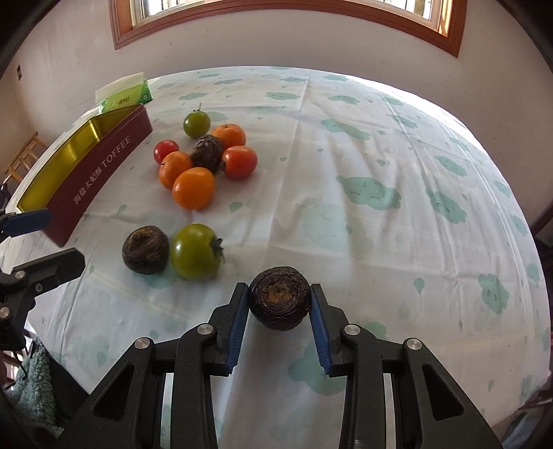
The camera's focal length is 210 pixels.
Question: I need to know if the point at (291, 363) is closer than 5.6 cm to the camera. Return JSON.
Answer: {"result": false}

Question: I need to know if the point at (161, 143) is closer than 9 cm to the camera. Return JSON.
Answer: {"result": false}

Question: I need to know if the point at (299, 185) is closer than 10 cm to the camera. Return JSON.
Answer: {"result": false}

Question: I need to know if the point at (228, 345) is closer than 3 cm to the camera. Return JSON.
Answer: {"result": false}

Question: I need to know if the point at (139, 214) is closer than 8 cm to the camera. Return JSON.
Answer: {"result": false}

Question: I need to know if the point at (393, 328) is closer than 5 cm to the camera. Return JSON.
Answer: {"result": false}

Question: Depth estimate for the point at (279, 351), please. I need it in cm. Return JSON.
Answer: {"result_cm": 12}

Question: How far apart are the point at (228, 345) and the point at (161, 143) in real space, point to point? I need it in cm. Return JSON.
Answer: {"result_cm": 22}

